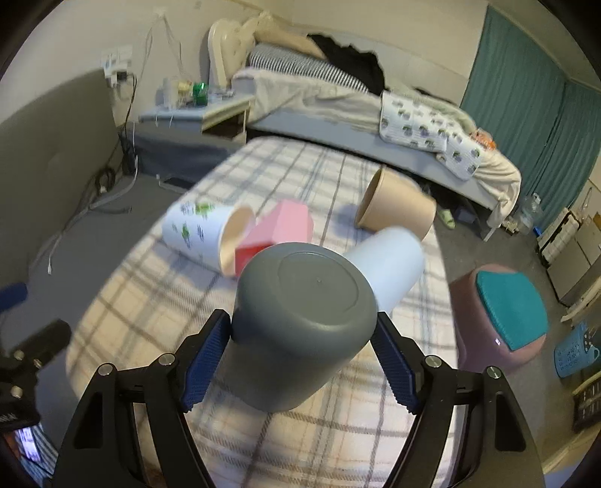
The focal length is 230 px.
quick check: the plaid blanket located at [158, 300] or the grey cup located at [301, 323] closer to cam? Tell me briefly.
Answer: The grey cup, it seems.
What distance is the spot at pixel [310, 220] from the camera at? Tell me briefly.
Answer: That's 9.6 inches.
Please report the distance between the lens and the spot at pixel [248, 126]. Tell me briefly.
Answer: Roughly 47.7 inches from the viewpoint.
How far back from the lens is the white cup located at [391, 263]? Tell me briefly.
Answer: It's 7.3 inches away.
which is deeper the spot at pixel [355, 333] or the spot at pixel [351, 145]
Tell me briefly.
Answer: My answer is the spot at pixel [351, 145].
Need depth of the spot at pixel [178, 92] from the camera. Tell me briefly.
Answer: Roughly 32.3 inches.
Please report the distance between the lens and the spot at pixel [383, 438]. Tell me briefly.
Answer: It's 5.5 inches away.
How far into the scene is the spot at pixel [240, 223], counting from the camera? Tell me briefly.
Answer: About 8.2 inches from the camera.
